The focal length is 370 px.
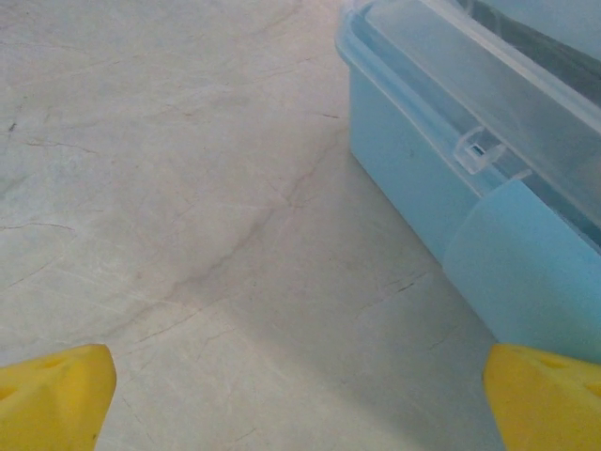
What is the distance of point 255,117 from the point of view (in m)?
0.231

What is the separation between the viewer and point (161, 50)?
276 millimetres

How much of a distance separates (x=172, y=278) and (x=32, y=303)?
0.229ft

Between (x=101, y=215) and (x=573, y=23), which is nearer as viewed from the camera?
(x=573, y=23)

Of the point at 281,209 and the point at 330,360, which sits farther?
the point at 281,209

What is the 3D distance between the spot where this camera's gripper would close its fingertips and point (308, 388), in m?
0.065

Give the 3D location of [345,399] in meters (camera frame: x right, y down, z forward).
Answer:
(0.020, 0.069, 0.147)

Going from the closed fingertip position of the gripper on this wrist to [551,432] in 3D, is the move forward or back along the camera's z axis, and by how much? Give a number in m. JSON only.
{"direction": "back", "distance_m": 0.022}

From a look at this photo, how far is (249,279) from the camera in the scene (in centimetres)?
17.6

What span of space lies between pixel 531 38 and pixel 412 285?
11.1 cm

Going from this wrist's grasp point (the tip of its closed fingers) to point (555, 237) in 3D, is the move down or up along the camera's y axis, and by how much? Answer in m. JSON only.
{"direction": "up", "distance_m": 0.033}

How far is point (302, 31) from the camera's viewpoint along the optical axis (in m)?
0.274

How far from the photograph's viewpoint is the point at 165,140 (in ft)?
0.745

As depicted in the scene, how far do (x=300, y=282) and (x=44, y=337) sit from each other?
122 millimetres

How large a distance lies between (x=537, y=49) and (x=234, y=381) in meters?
0.181

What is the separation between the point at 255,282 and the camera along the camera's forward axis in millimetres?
175

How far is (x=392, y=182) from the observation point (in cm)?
17.5

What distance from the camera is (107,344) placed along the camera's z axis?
0.165 m

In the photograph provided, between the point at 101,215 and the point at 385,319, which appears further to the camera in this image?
the point at 101,215

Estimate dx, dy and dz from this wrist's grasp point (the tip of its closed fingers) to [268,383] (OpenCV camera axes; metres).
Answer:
(-0.012, 0.030, 0.059)

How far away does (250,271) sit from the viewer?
0.584 ft

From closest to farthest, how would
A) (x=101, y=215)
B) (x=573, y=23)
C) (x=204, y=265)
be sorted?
(x=573, y=23) → (x=204, y=265) → (x=101, y=215)

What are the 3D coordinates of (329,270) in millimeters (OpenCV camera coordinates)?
(16, 21, 175)

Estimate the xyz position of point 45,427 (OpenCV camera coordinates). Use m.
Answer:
(-0.048, 0.038, 0.070)

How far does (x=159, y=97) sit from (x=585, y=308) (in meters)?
0.252

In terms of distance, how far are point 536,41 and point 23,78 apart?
32.6 centimetres

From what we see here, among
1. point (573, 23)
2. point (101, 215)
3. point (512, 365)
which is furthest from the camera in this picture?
point (101, 215)
